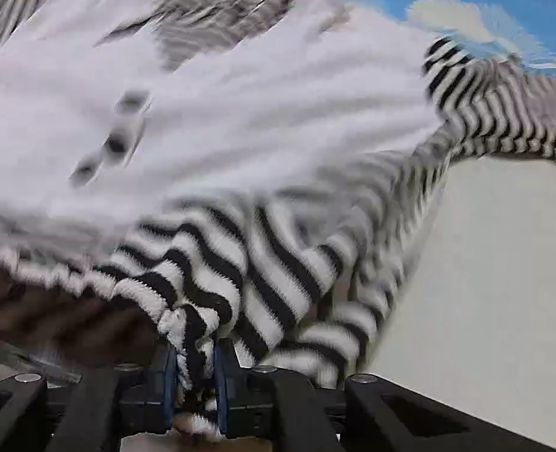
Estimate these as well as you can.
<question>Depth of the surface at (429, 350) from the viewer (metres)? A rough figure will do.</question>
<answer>0.25 m.</answer>
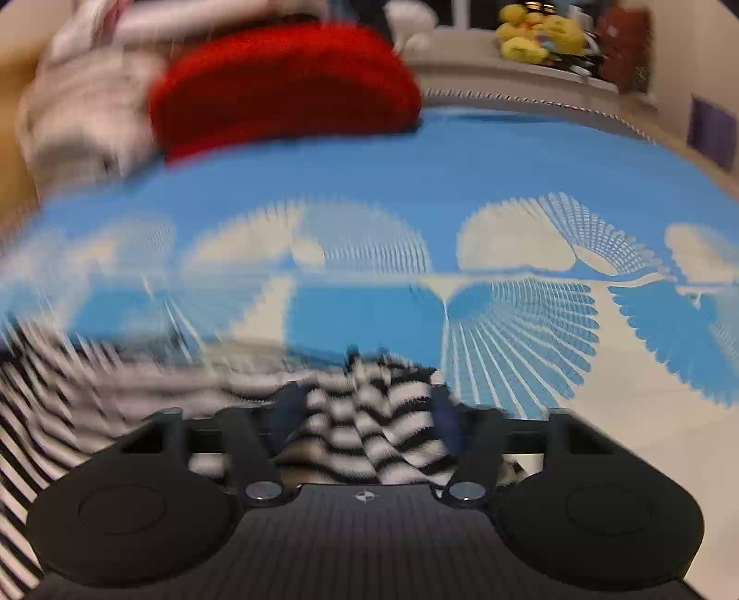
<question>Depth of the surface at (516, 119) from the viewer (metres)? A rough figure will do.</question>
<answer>0.71 m.</answer>
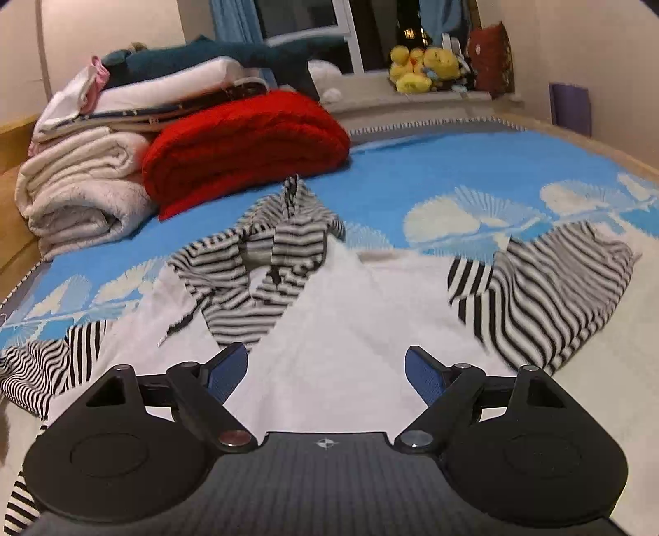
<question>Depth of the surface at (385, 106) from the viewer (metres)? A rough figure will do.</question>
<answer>1.15 m.</answer>
